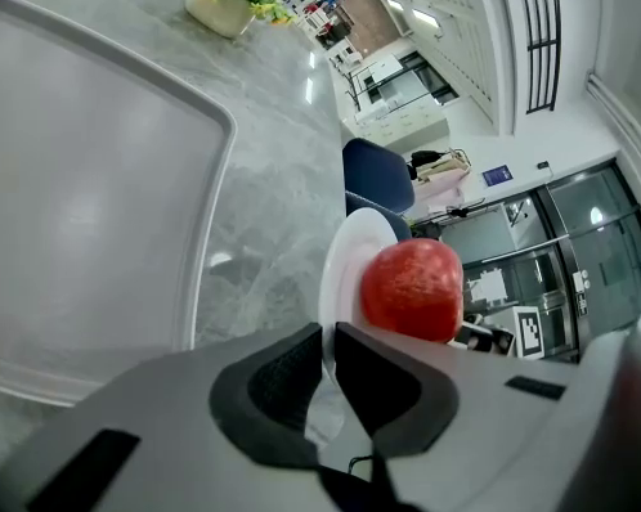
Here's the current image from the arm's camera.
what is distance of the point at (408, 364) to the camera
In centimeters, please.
6.4 centimeters
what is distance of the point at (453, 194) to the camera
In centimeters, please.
260.0 centimeters
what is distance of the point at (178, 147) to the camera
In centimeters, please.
13.7 centimeters
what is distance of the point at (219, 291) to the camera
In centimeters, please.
16.6 centimeters
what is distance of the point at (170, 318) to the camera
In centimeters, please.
12.0 centimeters
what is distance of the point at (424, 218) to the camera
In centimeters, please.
284.2 centimeters
